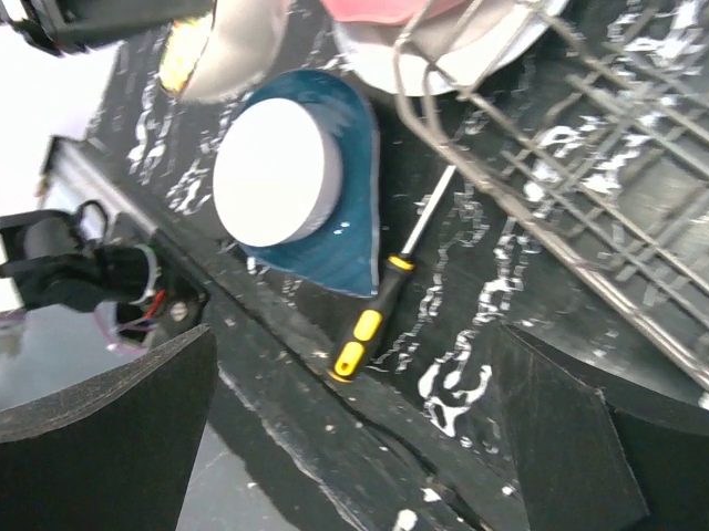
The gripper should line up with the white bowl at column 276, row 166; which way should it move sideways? left
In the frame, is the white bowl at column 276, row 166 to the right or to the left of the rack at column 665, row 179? left
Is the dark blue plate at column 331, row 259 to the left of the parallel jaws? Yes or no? yes
